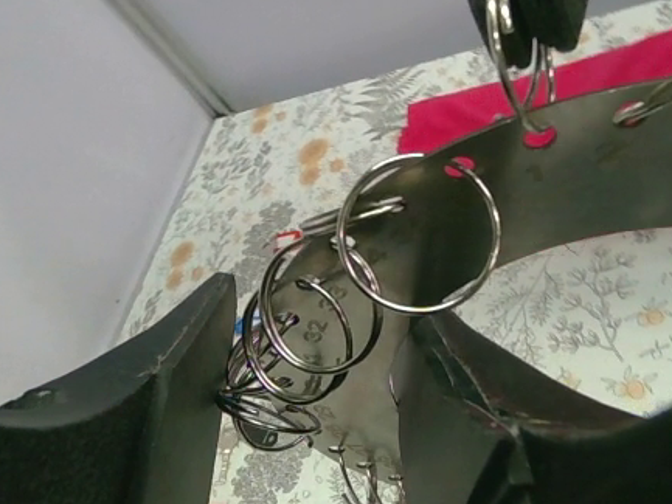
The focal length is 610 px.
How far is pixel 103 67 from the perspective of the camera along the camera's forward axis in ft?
2.67

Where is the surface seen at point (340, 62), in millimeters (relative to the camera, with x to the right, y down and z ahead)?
(7, -274, 860)

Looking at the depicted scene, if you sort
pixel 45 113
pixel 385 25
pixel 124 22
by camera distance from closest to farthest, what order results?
pixel 45 113
pixel 385 25
pixel 124 22

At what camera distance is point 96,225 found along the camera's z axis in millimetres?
794

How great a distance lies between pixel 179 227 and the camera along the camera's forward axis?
84.0 centimetres

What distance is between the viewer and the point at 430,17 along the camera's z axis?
0.76 m

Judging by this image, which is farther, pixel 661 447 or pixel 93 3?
pixel 93 3

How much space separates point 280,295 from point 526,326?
1.345ft

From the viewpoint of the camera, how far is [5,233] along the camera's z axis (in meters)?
0.69

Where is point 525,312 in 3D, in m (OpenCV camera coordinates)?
(0.157, 0.050, 0.506)

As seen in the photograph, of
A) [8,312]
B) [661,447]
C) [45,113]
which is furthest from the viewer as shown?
[45,113]

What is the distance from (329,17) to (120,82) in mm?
311

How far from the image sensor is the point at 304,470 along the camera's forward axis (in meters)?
0.53

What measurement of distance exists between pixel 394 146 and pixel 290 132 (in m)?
0.19

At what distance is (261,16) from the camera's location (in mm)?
819

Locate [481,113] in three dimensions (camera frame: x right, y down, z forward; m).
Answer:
(0.151, -0.143, 0.619)

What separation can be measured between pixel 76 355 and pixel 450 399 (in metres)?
0.77

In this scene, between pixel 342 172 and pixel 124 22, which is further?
pixel 124 22

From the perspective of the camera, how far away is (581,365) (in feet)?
1.51

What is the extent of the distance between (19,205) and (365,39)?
0.49m

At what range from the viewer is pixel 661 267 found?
0.47 m

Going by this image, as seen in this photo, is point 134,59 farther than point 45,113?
Yes

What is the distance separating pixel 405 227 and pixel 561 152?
3.6 cm
